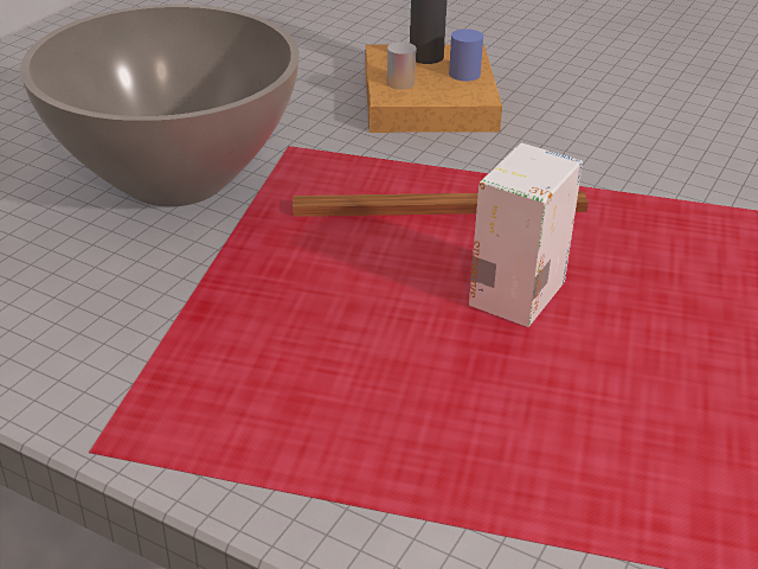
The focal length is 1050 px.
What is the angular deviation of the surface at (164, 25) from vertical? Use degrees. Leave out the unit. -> 13
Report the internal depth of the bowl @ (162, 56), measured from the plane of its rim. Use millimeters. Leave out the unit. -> 61
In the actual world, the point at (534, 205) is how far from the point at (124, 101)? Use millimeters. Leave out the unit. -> 237
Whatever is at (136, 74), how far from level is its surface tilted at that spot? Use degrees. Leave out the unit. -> 60
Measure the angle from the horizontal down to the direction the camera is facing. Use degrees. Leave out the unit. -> 36
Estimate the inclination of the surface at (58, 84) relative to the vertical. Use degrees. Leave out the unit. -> 24
